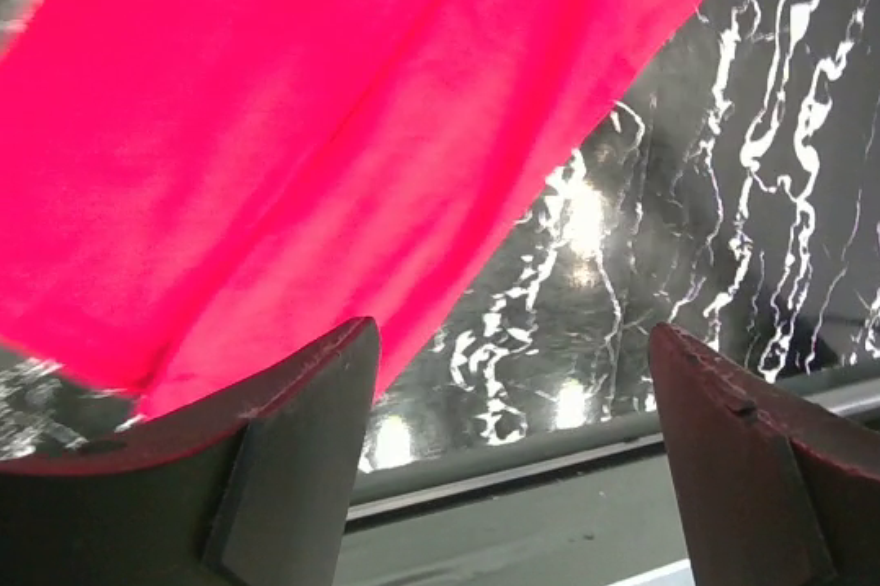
Query: Would you say the red cloth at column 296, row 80 is left or right of the gripper? Return JSON.
Result: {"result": "left"}
Query: if the hand moves 7 centimeters straight ahead, does it still fall short of the red cloth
Return JSON.
Result: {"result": true}
